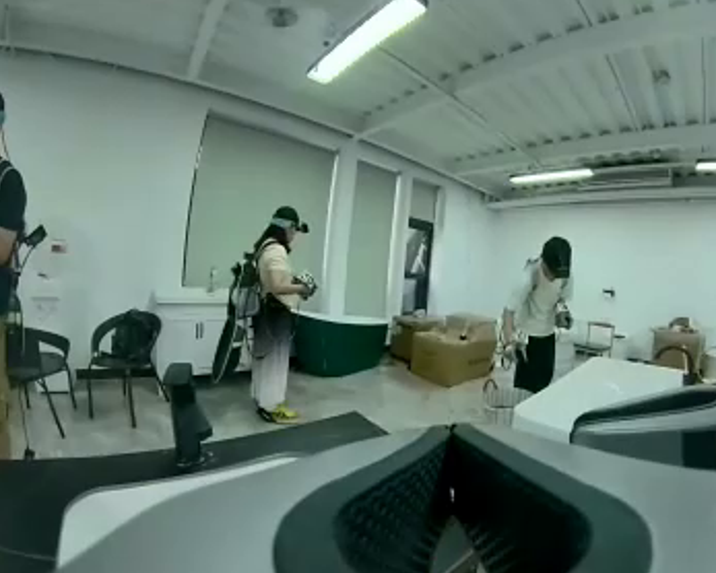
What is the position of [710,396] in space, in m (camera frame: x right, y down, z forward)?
(0.197, 0.069, 0.102)

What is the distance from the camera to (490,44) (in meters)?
1.83

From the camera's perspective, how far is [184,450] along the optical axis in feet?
1.74

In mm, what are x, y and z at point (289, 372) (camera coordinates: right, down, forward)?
(-721, 880, 3261)

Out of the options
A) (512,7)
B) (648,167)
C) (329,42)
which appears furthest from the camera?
(648,167)

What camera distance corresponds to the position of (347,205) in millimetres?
3844

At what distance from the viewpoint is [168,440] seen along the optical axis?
182.3 centimetres

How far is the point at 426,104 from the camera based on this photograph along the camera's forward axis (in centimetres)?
262.3

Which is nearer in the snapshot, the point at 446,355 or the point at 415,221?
the point at 446,355

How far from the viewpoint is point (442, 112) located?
302.4 cm

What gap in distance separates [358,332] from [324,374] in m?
0.53

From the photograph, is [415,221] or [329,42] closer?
[329,42]

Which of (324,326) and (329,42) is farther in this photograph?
(324,326)

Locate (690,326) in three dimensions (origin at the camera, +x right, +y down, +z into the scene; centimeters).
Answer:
(425.9, 58.8, 259.7)

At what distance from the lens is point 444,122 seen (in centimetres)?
325.7

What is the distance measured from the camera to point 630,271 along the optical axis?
3404 millimetres

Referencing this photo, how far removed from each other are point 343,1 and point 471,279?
4383 millimetres

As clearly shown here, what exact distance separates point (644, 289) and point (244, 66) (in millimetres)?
5625

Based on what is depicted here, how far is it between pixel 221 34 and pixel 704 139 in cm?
454.7

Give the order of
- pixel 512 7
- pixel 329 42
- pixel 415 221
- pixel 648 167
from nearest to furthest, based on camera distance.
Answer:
1. pixel 512 7
2. pixel 329 42
3. pixel 648 167
4. pixel 415 221

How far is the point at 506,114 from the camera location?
2.78m

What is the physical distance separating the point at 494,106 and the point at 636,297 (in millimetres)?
3419

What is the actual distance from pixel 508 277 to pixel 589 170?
2480 mm
